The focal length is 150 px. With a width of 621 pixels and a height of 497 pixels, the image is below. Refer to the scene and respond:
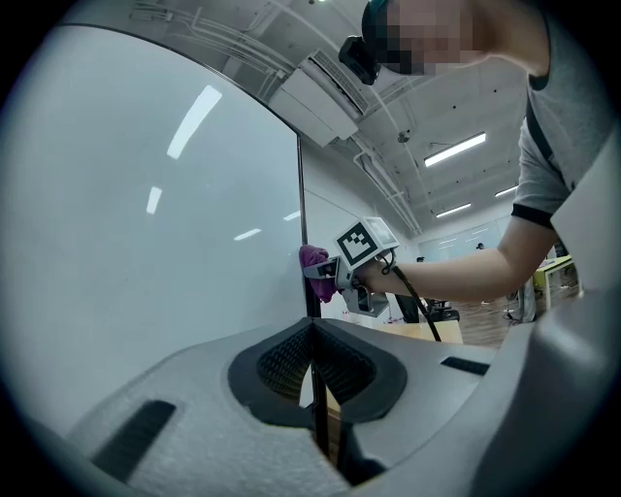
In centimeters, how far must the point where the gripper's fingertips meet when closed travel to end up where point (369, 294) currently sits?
17.1

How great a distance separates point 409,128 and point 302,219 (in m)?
3.125

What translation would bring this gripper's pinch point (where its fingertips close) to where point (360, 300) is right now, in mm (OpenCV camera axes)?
(83, 46, 134)

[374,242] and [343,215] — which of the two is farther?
[343,215]

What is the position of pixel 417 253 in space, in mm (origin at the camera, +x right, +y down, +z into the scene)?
(3663, 304, 4298)

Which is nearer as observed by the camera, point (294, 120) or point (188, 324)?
point (188, 324)

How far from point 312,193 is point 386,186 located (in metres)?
1.713

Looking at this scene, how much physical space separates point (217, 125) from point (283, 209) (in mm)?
253

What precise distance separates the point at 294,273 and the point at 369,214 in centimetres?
260.3

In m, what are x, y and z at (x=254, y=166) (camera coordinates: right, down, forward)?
(-0.127, -0.184, 0.309)

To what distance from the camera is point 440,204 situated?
3699 millimetres

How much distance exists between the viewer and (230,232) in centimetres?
23.5

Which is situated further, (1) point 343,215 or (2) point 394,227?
(2) point 394,227

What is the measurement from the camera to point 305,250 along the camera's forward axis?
34.2 centimetres

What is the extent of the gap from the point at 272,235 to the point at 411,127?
10.642 feet

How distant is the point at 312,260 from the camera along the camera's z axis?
32.0cm

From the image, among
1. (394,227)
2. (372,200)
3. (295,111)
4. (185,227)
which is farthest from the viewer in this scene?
(394,227)

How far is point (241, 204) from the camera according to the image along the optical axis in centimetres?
26.3

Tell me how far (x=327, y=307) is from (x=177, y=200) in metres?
1.330

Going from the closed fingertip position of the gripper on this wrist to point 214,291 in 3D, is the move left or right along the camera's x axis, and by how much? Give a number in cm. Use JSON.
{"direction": "left", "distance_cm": 14.8}

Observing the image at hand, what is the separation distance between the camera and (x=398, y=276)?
0.205 metres

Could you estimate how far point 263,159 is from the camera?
1.101 ft

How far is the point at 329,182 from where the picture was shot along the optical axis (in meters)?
1.909

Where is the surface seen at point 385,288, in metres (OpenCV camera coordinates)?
(0.129, 0.074, 0.227)

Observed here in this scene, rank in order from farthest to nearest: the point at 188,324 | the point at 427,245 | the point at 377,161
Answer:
1. the point at 427,245
2. the point at 377,161
3. the point at 188,324

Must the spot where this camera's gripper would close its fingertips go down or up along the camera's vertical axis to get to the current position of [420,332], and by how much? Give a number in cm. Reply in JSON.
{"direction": "down", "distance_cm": 50.9}

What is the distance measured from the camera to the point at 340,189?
6.701ft
